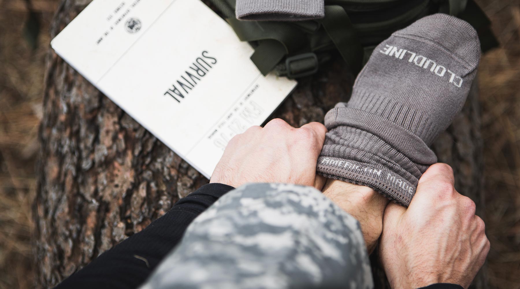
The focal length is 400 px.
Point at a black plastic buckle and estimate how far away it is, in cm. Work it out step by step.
Location: (299, 59)
Endpoints: (286, 69), (317, 60)
Apparent span = sqrt((317 - 286)**2 + (69 - 60)**2) = 32 px
Physical span ~ 3.9 cm
Distance from the camera = focal length * physical span / apparent span = 400 * 3.9 / 32 = 48.8 cm
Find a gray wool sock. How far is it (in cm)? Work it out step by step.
Location: (401, 106)
Endpoints: (351, 182), (460, 20)
Apparent span = sqrt((460 - 351)**2 + (182 - 20)**2) = 195 px
Physical span ~ 22.4 cm
Distance from the camera = focal length * physical span / apparent span = 400 * 22.4 / 195 = 45.9 cm
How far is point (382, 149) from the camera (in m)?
0.428
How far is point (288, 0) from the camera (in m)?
0.448
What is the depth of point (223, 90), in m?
0.495
